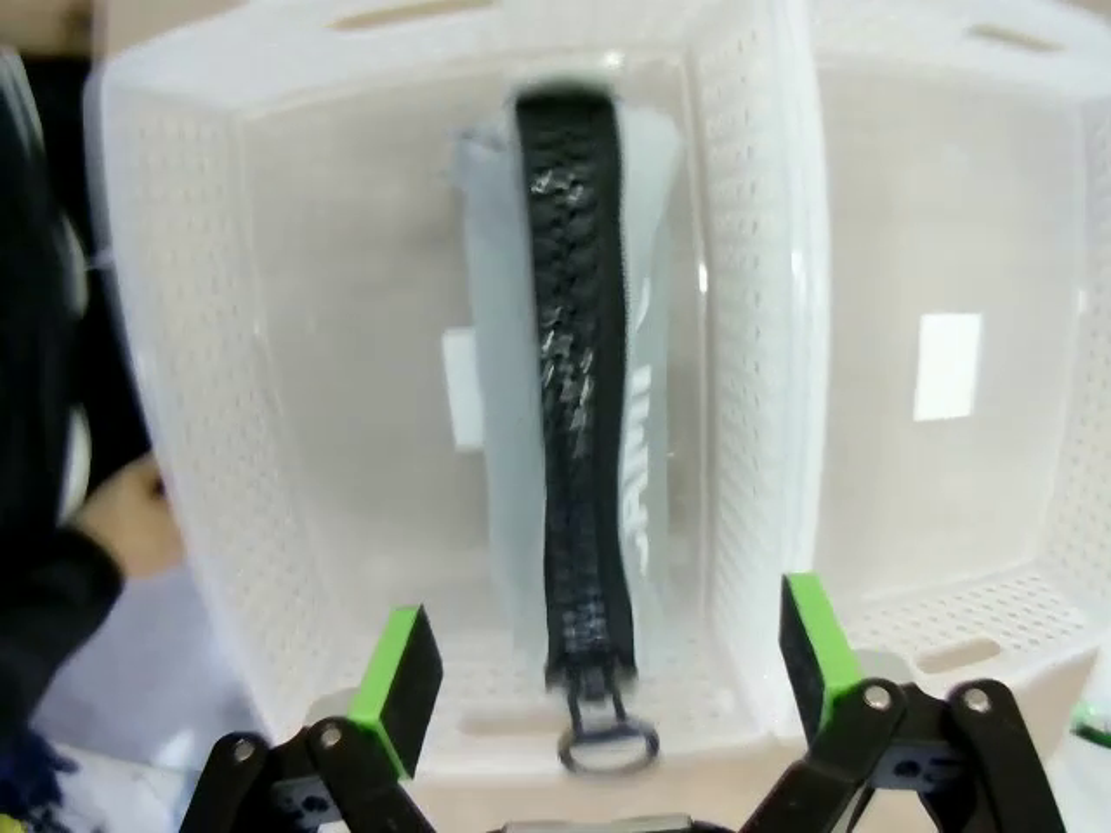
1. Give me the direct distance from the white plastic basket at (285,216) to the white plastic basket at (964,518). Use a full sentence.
A string stretched from the white plastic basket at (285,216) to the white plastic basket at (964,518) would measure 35.2 cm.
